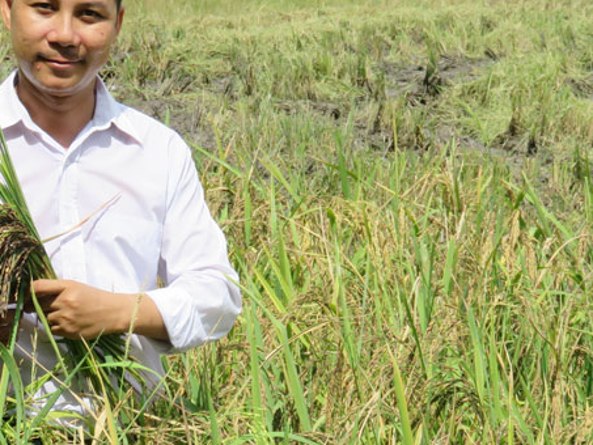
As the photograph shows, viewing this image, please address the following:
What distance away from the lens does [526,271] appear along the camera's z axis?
2.93 metres

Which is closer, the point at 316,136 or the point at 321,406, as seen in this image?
the point at 321,406

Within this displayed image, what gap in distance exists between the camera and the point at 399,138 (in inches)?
258

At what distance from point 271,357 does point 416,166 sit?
8.65ft

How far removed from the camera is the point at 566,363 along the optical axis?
2512mm

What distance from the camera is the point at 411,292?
2.78m

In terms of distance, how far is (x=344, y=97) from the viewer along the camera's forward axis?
25.7 ft

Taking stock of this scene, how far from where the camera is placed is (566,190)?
17.6 feet

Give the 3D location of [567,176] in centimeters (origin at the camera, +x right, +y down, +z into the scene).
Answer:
(126, -22, 566)

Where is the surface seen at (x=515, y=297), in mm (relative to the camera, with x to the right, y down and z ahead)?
(511, 176, 2823)

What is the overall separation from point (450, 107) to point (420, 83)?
0.79m

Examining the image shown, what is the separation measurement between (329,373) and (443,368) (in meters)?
0.23

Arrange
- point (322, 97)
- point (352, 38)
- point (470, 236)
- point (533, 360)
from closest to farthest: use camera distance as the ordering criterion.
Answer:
1. point (533, 360)
2. point (470, 236)
3. point (322, 97)
4. point (352, 38)

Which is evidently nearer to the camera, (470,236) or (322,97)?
(470,236)

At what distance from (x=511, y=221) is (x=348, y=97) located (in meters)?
4.45

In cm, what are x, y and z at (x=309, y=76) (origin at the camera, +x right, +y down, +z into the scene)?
(9, -98, 817)

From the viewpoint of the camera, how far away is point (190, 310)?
196 cm

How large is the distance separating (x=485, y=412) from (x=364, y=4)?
1149 cm

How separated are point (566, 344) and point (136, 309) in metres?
1.12

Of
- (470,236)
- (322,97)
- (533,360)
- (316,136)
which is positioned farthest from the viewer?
(322,97)

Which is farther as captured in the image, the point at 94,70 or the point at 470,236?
the point at 470,236

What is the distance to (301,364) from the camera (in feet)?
8.47

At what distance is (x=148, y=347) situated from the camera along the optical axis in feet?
6.70
